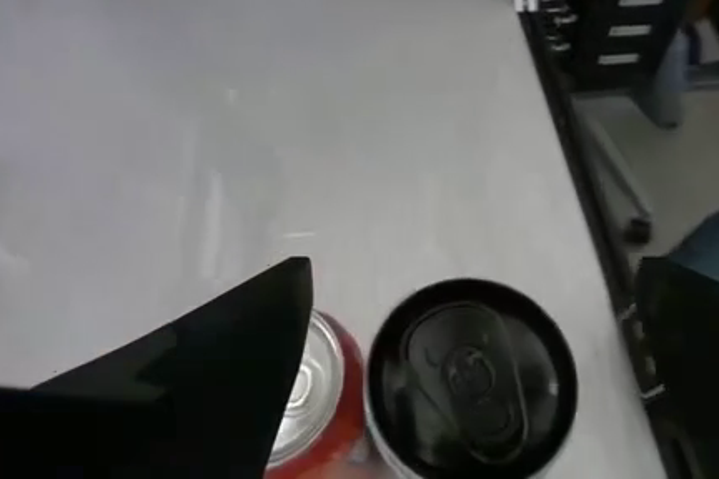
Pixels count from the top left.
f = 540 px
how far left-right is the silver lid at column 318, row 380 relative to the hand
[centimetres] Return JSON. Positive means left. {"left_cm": 4}
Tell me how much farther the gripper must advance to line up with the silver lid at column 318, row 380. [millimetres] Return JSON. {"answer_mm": 43}
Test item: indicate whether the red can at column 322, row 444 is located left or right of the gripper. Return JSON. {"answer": "left"}
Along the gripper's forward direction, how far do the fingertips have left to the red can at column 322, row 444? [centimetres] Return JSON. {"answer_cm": 3}
